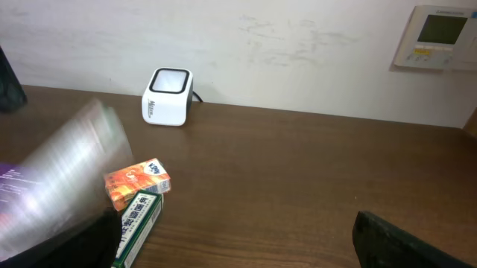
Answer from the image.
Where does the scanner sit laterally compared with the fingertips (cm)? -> Something like 13.9 centimetres left.
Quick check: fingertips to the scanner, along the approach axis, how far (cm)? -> Close to 39.6 centimetres.
